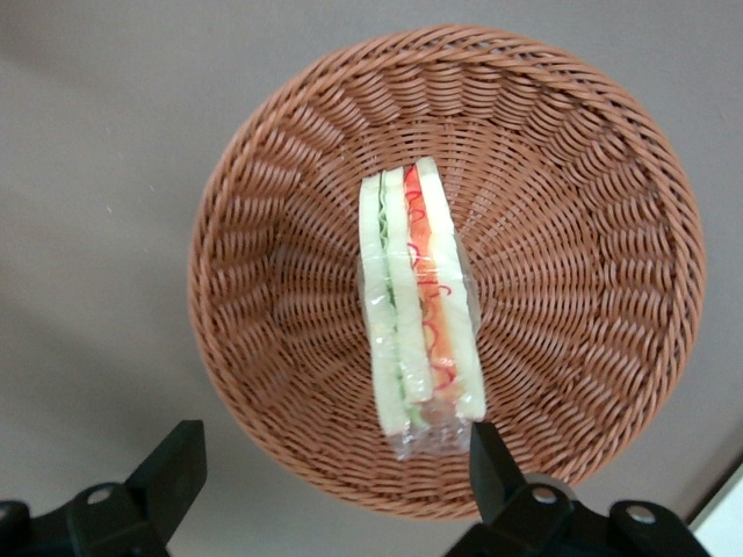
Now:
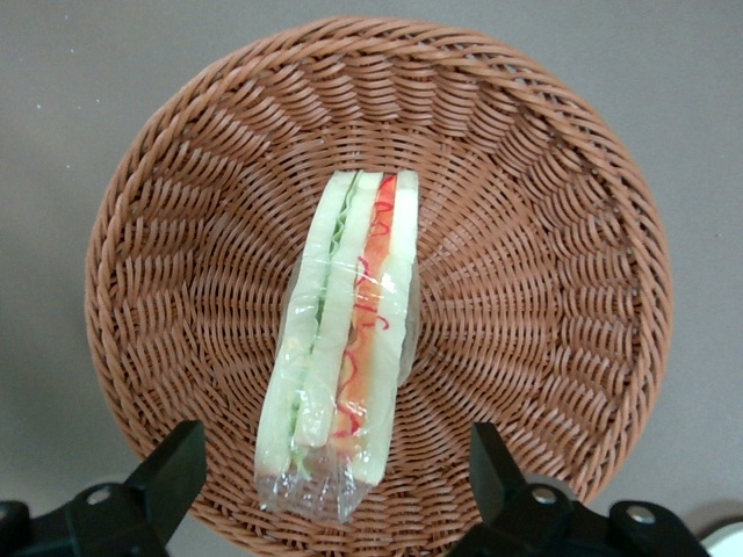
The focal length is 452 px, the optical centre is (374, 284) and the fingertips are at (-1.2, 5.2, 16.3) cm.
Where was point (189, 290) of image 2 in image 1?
[273, 317]
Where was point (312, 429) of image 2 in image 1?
[418, 388]
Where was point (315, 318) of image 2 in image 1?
[390, 303]
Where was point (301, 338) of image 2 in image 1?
[385, 322]
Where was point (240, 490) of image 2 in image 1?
[368, 468]
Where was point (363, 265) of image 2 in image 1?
[414, 248]
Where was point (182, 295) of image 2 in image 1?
[269, 323]
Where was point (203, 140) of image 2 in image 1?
[250, 191]
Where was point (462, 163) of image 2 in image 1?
[467, 134]
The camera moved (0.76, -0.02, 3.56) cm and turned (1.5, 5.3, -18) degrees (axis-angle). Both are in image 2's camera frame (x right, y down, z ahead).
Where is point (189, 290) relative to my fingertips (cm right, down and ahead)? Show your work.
In image 1: (273, 317)
Lens distortion: small
With the camera's turn undone = (273, 317) rotated by (-1.5, -5.3, 18) degrees = (221, 289)
Shift in x = 221 - 189 = 32 px
Pixels from centre = 221 - 374 = -153 px
Depth = (focal length * move right - pixels from centre * move ahead) / shift = (452 * 0.76 - (-153) * 3.56) / 32 = (343.52 - (-544.68)) / 32 = 888.2 / 32 = 27.8 cm
Right of the camera = (x - centre x) * depth / focal length = (189 - 374) * 27.8 / 452 = -11.4 cm
Down from the camera = (y - centre y) * depth / focal length = (290 - 284) * 27.8 / 452 = 0.4 cm
Offset = (right, down, depth) - fingertips = (-11.4, 0.4, 27.8) - (-1.2, 5.2, 16.3) = (-10.2, -4.8, 11.5) cm
Between the fingers? no
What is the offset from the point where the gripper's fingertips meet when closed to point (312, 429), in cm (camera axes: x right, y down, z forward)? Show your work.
In image 1: (418, 388)
Lens distortion: small
With the camera's turn undone = (418, 388) rotated by (-1.5, -5.3, 18) degrees = (341, 402)
Shift in x = 341 - 312 = 29 px
Pixels from centre = 341 - 374 = -33 px
Depth = (focal length * move right - pixels from centre * move ahead) / shift = (452 * 0.76 - (-33) * 3.56) / 29 = (343.52 - (-117.48)) / 29 = 461 / 29 = 15.9 cm
Right of the camera = (x - centre x) * depth / focal length = (312 - 374) * 15.9 / 452 = -2.2 cm
Down from the camera = (y - centre y) * depth / focal length = (429 - 284) * 15.9 / 452 = 5.1 cm
Offset = (right, down, depth) - fingertips = (-2.2, 5.1, 15.9) - (-1.2, 5.2, 16.3) = (-1.0, -0.1, -0.4) cm
Between the fingers? yes
